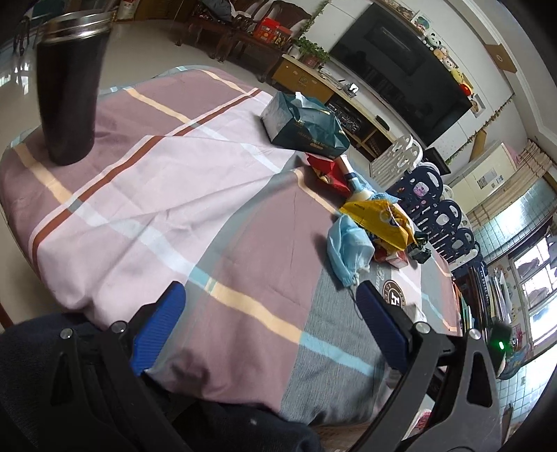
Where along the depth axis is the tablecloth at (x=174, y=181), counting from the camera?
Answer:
I'd say 0.21 m.
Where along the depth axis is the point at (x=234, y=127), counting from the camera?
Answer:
I'd say 0.32 m.
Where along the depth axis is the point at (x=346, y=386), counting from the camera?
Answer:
I'd say 0.18 m.
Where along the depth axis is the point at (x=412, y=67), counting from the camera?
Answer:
I'd say 1.51 m.
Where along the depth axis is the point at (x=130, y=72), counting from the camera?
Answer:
I'd say 1.07 m.
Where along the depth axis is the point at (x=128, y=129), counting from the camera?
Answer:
I'd say 0.21 m.
